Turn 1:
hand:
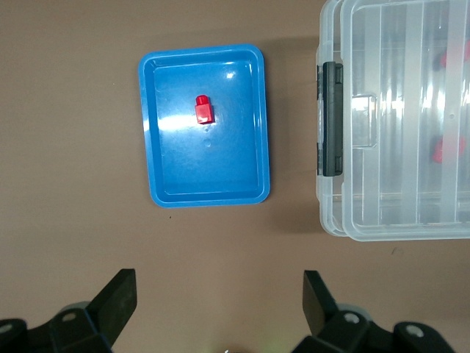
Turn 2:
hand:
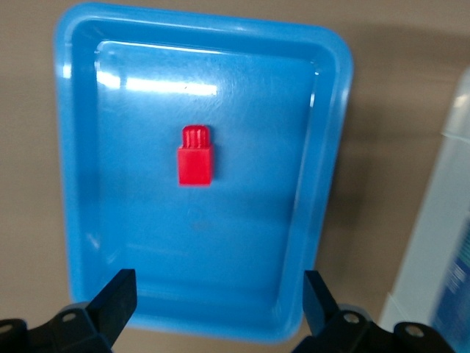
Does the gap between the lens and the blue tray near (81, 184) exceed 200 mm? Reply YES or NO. YES
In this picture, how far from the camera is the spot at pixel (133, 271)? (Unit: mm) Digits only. 150
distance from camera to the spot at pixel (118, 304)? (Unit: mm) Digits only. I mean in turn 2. 129
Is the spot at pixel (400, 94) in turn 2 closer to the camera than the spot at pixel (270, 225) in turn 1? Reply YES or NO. YES
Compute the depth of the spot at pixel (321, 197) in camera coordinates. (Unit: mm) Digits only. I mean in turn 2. 280
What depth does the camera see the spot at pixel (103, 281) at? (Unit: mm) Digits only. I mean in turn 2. 344
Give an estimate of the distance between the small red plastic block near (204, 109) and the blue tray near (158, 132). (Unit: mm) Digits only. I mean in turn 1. 122
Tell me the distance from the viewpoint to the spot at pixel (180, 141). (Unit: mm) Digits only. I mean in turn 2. 296
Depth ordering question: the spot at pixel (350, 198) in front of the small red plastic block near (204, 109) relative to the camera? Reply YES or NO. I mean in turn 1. YES
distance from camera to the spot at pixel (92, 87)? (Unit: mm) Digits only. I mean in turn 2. 276
